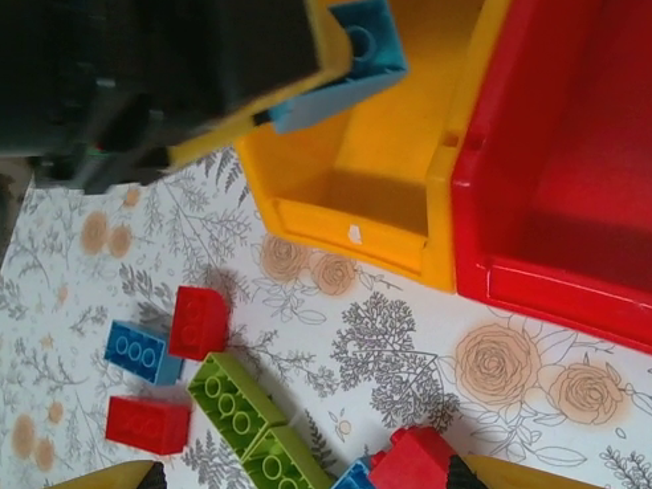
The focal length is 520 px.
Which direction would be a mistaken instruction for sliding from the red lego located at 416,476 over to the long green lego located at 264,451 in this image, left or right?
right
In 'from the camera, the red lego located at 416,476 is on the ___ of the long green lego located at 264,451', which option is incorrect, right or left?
left
